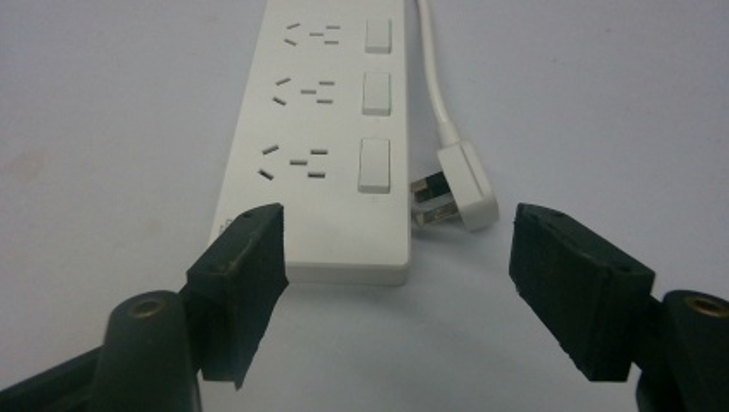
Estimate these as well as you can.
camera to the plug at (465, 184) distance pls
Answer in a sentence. The plug at (465, 184) appears at a camera distance of 15.8 centimetres.
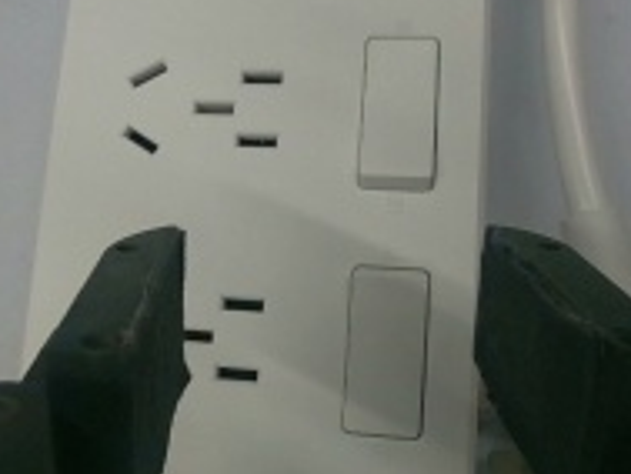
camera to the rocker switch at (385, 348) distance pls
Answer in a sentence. The rocker switch at (385, 348) appears at a camera distance of 12.9 centimetres.
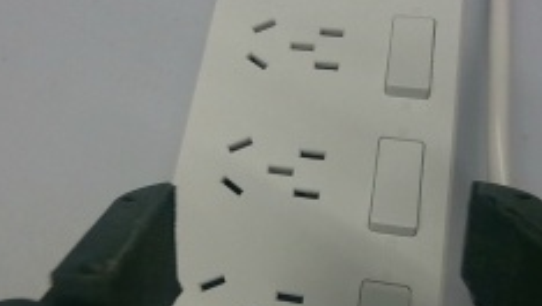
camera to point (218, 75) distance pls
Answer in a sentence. Point (218, 75) appears at a camera distance of 17.3 centimetres.
